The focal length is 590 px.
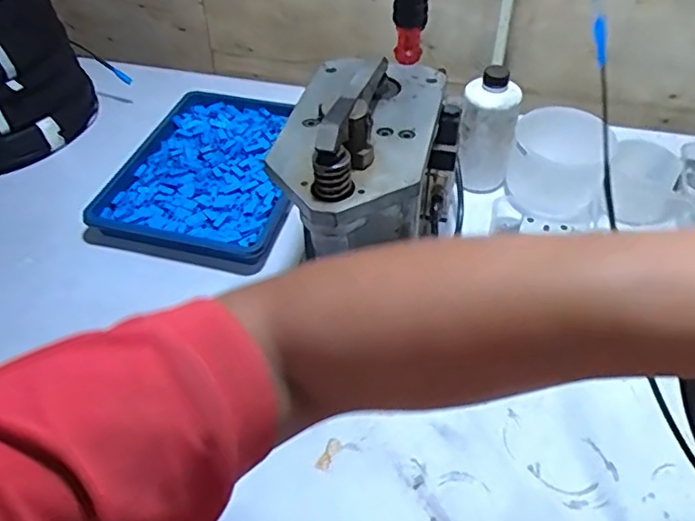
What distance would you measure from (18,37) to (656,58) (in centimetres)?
92.4

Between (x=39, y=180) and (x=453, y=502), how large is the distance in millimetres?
702

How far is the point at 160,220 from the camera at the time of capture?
0.747 meters

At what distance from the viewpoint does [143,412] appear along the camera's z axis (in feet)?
0.799

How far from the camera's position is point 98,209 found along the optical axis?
73.7 cm

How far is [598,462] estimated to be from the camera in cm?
54.0

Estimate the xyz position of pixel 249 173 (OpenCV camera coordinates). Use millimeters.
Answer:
(-133, -118, 804)

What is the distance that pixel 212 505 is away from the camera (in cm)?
26.7

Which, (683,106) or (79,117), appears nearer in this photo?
(79,117)

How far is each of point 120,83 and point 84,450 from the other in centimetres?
83.5

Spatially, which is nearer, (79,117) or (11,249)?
(11,249)

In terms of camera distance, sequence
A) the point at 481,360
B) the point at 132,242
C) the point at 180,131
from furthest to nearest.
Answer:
the point at 180,131, the point at 132,242, the point at 481,360

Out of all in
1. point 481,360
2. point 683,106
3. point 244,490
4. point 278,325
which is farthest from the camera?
point 683,106

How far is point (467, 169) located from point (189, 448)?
0.592m

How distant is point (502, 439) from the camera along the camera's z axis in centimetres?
55.5

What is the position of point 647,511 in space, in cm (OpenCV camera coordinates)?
(25.7, 21.5, 50.7)

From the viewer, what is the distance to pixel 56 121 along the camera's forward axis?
2.723ft

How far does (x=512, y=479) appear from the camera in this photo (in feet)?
1.736

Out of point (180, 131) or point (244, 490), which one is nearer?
point (244, 490)

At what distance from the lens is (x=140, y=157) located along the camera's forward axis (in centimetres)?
79.8

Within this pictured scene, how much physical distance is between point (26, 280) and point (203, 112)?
13.58 inches

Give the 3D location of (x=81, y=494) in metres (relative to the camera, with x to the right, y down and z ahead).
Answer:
(-0.104, 0.092, 0.232)

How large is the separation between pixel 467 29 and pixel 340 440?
735 millimetres
